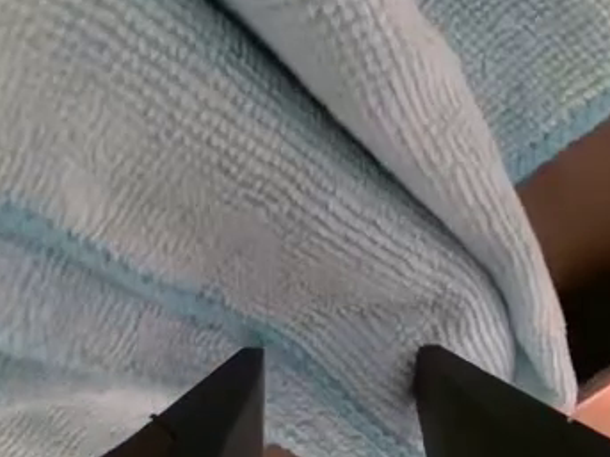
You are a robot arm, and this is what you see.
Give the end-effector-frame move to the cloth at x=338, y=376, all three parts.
0.000 m to the right, 0.002 m down, 0.001 m forward
